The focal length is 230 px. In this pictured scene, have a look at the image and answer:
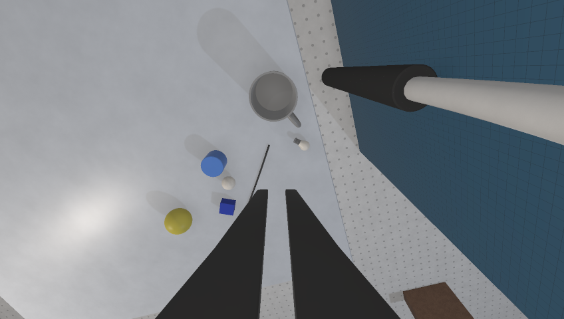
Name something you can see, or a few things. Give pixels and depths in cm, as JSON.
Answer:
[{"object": "ball", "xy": [228, 183], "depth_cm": 50.4}, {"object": "cylinder", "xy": [213, 163], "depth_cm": 47.5}, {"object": "bulb", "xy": [302, 144], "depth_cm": 48.5}, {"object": "mug", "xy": [274, 97], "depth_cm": 46.2}, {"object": "block", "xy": [227, 207], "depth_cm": 53.4}]

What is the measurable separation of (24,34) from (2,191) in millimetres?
372

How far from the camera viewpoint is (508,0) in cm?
30.7

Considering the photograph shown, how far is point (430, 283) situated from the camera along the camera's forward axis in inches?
67.85

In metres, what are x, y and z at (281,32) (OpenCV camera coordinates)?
(-0.002, -0.236, 0.423)

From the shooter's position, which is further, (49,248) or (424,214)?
(424,214)

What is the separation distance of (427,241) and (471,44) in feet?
5.162

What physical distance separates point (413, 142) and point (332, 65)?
0.654 meters

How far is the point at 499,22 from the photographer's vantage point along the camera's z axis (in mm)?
327

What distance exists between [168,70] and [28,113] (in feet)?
1.024

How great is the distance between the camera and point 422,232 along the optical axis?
1.548 meters

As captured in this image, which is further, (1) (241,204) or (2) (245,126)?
(1) (241,204)

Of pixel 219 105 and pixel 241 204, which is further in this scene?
pixel 241 204

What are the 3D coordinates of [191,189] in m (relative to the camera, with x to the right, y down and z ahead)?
(-0.213, 0.070, 0.540)

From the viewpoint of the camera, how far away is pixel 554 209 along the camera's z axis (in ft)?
1.071

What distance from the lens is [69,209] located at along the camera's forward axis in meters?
0.555

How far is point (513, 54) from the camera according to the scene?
12.64 inches

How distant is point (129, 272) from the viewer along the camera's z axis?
2.070ft
